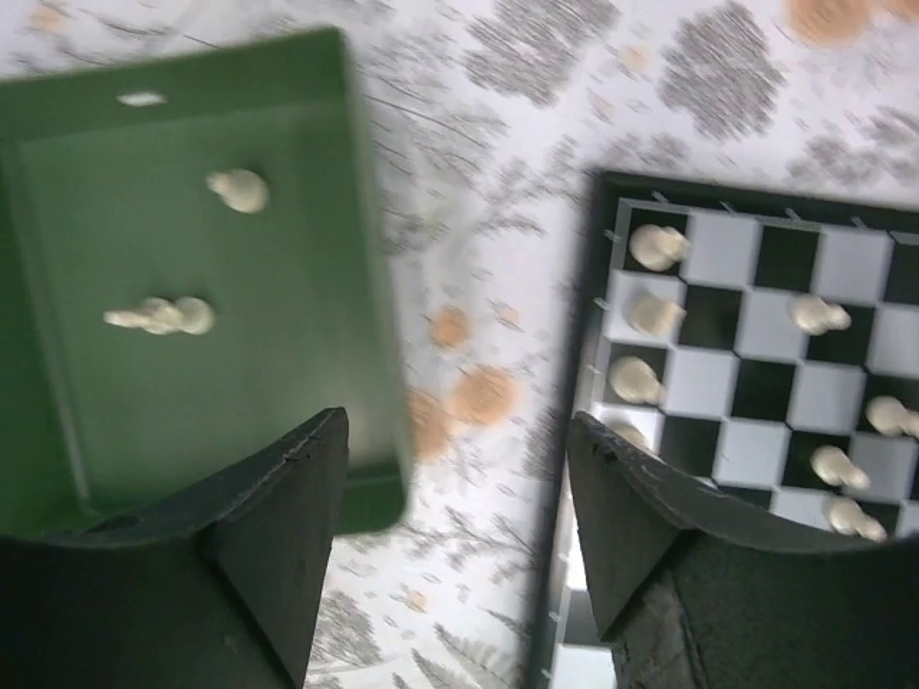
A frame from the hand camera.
(1) Is the green tray located at (117, 415) farther from the left or right edge of the photo?
Solution: Right
(2) With x increasing rightward, is the step dx from the green tray located at (117, 415) to the image centre positive?
Solution: Yes
